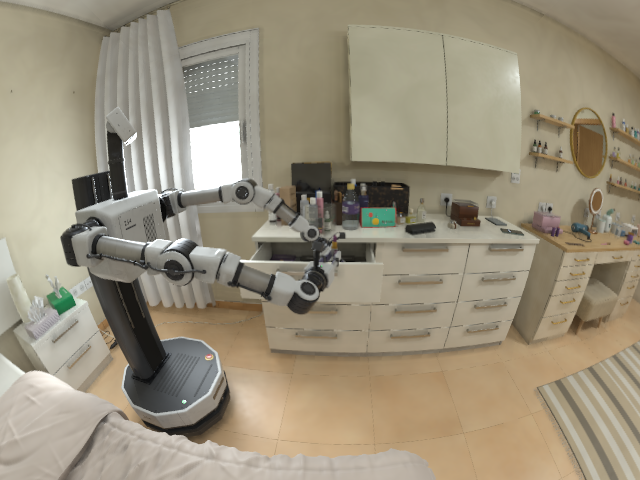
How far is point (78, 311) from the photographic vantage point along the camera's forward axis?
103.9 centimetres

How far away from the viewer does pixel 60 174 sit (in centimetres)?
114.2

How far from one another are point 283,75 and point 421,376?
199.9cm

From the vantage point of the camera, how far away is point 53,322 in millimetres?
852

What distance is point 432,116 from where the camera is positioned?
48.67 inches

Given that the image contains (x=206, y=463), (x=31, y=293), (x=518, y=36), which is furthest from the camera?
(x=518, y=36)

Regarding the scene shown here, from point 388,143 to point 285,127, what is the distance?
64.2 cm

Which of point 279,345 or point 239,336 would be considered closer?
point 279,345

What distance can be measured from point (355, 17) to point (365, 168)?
1025 mm

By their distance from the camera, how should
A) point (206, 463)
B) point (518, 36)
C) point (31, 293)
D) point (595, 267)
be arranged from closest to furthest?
1. point (206, 463)
2. point (31, 293)
3. point (518, 36)
4. point (595, 267)

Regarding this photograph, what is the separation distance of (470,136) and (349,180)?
79.9 cm

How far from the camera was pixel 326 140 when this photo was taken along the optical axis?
4.978 ft

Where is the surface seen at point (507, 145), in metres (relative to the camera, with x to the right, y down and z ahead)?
(1.147, -0.578, 1.231)

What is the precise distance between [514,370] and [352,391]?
1055 mm

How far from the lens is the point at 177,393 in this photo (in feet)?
2.974

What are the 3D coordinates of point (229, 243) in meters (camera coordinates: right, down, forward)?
(-0.655, 0.025, 1.806)

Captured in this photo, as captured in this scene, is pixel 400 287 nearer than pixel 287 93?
Yes

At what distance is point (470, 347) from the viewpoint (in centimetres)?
143.5

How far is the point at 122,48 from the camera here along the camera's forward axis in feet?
3.761

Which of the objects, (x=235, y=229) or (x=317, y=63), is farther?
(x=235, y=229)

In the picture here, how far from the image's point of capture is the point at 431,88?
1180mm

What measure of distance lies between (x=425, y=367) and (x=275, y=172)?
5.044ft

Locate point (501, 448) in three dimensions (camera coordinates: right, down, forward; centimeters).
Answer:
(86.4, 99.2, 73.3)
